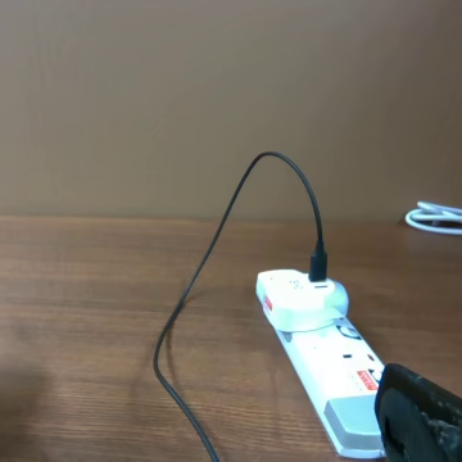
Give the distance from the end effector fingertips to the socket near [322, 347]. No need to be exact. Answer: 28 centimeters
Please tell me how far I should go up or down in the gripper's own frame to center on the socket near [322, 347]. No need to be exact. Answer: 16 centimeters down
